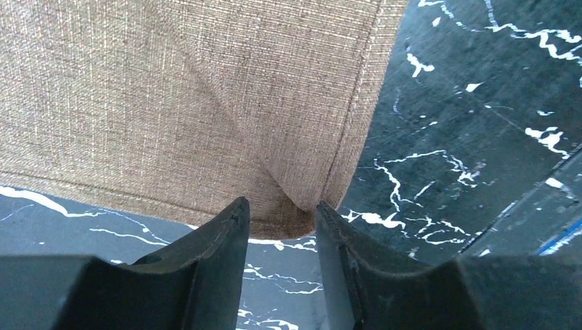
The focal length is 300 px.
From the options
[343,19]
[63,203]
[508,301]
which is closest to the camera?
[508,301]

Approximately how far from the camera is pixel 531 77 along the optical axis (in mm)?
155

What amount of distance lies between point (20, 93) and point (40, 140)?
23 millimetres

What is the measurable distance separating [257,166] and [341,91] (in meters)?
0.06

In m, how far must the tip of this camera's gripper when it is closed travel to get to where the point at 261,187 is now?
0.02

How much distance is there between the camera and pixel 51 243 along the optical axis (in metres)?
0.18

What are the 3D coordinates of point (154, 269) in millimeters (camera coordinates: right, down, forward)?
(-27, 21, 60)

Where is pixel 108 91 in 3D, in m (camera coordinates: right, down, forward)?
(-0.079, -0.034, 0.132)

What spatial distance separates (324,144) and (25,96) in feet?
0.45

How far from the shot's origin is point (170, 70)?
129 mm

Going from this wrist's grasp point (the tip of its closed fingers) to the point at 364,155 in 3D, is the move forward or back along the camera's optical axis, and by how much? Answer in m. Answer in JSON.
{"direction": "forward", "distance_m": 0.022}

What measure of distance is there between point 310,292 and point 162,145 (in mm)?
167

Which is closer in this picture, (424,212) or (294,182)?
(294,182)

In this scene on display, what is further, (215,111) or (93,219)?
(93,219)

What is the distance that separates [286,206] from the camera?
0.17 m

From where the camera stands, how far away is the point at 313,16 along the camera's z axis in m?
0.12

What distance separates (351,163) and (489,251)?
0.17 m

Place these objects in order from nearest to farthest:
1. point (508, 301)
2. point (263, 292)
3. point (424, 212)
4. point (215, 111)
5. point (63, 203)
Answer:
point (508, 301)
point (215, 111)
point (63, 203)
point (424, 212)
point (263, 292)

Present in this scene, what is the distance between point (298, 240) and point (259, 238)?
36 millimetres

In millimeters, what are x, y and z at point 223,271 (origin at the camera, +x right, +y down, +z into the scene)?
(-18, 30, 85)

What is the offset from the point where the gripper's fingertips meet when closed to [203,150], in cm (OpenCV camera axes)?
(-3.9, -2.6, 0.2)

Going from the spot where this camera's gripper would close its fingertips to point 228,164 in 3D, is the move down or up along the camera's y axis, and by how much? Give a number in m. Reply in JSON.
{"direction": "up", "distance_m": 0.019}

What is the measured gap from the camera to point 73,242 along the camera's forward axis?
18.5cm

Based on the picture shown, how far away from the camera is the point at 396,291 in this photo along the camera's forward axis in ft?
0.15

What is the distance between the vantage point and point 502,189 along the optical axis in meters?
0.20

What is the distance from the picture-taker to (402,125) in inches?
6.43

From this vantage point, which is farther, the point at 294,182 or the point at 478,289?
the point at 294,182
